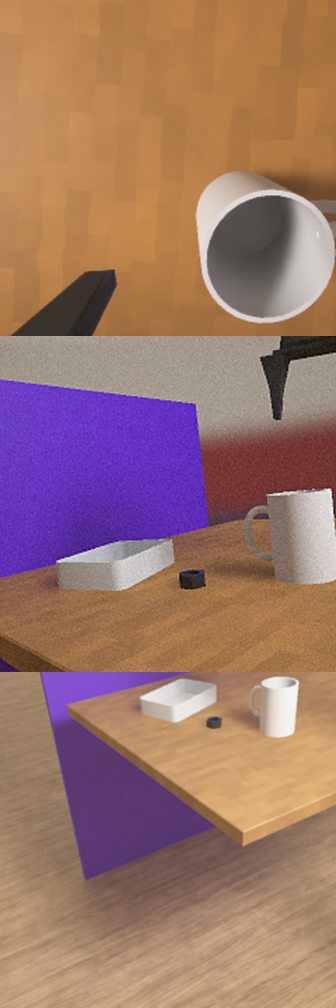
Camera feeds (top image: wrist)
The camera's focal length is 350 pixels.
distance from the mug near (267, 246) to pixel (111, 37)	8.2 in
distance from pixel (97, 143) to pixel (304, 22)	7.6 in
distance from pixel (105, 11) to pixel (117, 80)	2.0 in
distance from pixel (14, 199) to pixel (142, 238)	4.0 in
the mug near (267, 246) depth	11.2 in
